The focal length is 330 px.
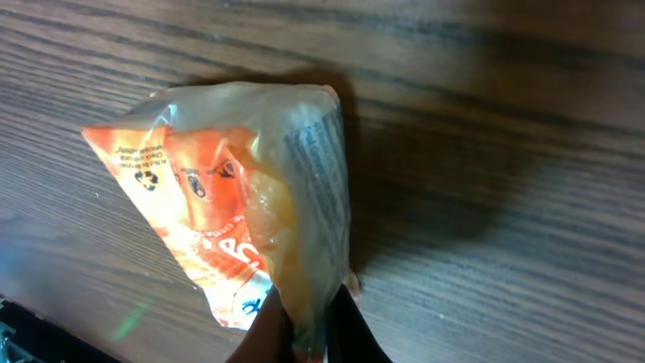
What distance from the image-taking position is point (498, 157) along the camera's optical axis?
63 mm

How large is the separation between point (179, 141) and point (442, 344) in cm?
9.7

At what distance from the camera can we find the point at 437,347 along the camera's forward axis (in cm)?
10.4

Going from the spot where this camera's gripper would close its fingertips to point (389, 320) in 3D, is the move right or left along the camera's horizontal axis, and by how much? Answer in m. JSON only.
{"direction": "right", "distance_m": 0.023}

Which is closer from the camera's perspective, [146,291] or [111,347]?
[146,291]

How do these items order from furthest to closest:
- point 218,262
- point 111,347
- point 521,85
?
point 111,347 > point 218,262 > point 521,85

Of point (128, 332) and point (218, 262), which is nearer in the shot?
point (218, 262)

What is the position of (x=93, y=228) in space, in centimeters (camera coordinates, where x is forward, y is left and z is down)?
(15.8, 11.0, 2.4)

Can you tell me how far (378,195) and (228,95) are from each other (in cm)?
4.2

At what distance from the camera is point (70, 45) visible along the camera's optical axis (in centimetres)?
9.2

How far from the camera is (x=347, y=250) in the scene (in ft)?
0.272

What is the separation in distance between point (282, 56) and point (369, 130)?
24mm

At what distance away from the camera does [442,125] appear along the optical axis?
0.210 feet

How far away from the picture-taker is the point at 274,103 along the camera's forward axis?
0.064m

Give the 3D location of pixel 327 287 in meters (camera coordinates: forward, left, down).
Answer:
(0.072, -0.002, 0.024)

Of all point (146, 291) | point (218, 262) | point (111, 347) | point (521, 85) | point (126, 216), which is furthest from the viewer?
point (111, 347)

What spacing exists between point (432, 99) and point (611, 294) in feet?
0.192

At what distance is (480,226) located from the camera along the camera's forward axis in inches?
2.89

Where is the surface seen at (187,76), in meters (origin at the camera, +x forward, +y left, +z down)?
(0.082, 0.033, -0.026)

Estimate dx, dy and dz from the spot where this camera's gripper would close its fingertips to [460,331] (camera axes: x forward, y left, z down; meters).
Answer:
(0.001, -0.042, 0.010)

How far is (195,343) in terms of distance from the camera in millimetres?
193

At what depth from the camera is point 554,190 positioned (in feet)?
0.205

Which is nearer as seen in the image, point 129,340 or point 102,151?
point 102,151

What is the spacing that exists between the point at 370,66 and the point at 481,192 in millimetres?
35

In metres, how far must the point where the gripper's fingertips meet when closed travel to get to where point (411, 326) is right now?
0.033

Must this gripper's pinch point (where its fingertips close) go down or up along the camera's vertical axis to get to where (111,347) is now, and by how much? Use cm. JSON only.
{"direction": "down", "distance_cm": 11.4}

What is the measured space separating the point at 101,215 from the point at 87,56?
8.1 cm
